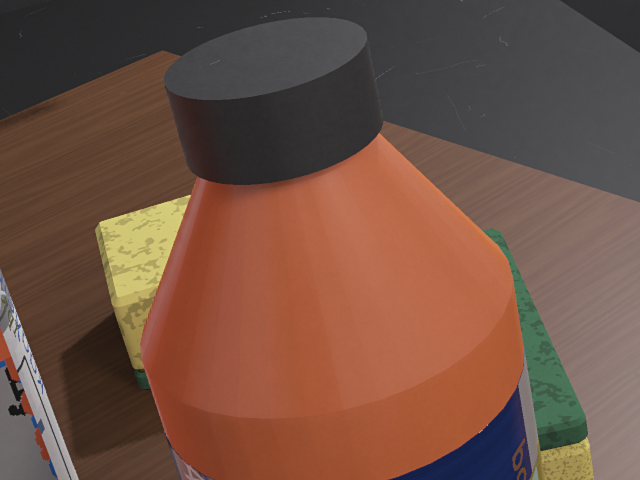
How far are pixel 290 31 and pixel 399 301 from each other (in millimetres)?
44

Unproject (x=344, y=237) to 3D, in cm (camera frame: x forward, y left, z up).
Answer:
(18.0, -0.3, 0.0)

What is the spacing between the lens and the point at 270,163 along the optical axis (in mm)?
176

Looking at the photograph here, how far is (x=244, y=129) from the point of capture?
174mm

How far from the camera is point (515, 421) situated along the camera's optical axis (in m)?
0.198

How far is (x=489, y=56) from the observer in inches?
21.65

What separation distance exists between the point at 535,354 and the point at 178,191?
23.2 cm

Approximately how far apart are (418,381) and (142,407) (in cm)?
19.7

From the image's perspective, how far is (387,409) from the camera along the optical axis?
17.9 cm

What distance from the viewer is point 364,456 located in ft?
0.596

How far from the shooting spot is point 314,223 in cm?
18.0

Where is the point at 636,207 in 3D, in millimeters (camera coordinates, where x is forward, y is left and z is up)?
(406, -100, 10)

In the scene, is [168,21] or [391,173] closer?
[391,173]

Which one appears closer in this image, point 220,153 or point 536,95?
point 220,153

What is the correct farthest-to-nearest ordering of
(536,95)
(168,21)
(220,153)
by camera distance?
(168,21) → (536,95) → (220,153)

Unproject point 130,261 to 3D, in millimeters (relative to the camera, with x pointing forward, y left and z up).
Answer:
(375, 55, -6)

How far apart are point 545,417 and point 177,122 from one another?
0.117 metres

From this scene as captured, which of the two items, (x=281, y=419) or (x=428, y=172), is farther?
(x=428, y=172)

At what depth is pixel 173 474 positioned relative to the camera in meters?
0.333

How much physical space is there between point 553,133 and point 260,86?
1.020 feet

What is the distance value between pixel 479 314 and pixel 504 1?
44.3 cm

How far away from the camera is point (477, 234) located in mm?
199

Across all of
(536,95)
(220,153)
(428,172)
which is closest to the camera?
(220,153)
